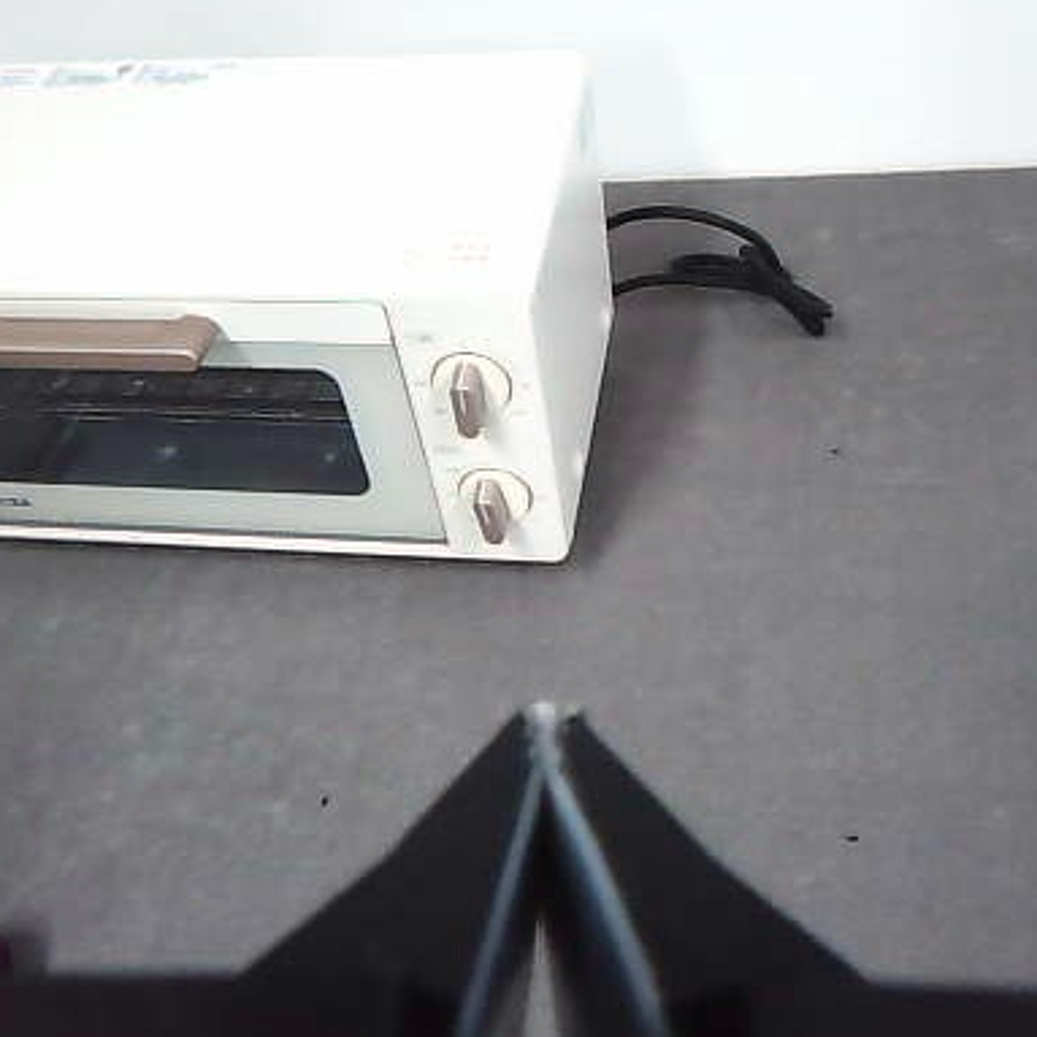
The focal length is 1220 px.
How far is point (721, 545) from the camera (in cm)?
67.1
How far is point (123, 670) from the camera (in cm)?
64.7
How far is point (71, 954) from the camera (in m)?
0.545
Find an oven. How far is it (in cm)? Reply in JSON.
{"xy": [209, 293], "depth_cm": 52.6}
